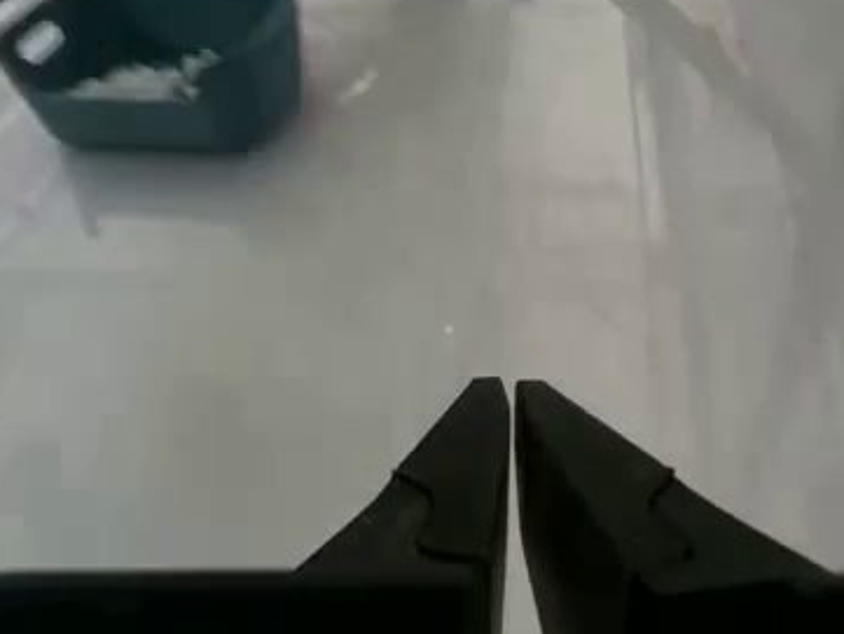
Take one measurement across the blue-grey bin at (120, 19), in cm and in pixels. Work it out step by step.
Real size ≈ 15.1 cm
Edge pixels: (3, 68), (300, 61)
Size in pixels = √((300 − 3)² + (68 − 61)²) = 297 px
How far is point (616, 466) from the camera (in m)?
0.077
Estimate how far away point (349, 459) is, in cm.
25.5
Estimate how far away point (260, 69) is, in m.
0.371
